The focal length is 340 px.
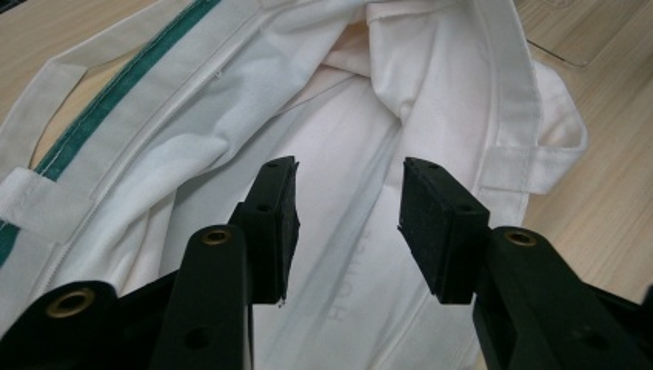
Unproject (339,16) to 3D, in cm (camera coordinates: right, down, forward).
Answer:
(0.9, -11.3, 22.3)

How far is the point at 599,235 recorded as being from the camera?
0.199m

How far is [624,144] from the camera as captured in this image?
224 mm

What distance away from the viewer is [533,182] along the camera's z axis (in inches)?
6.27

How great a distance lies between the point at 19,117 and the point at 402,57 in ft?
0.948

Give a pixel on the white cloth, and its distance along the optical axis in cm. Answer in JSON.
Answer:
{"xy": [231, 116], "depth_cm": 20.9}

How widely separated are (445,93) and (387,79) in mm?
40

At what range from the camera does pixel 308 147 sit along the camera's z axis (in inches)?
9.31

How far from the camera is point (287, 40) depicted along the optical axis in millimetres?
232

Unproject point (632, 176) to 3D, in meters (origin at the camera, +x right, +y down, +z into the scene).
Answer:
(0.197, -0.006, 0.214)

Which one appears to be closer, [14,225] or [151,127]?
[14,225]

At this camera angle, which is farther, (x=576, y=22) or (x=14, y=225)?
(x=576, y=22)

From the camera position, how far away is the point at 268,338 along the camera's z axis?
0.606ft

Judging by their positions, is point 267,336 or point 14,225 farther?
point 267,336

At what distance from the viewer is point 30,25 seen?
1.051ft

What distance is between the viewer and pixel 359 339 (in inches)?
5.95

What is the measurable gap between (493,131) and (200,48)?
0.563ft

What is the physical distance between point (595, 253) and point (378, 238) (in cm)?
13.1
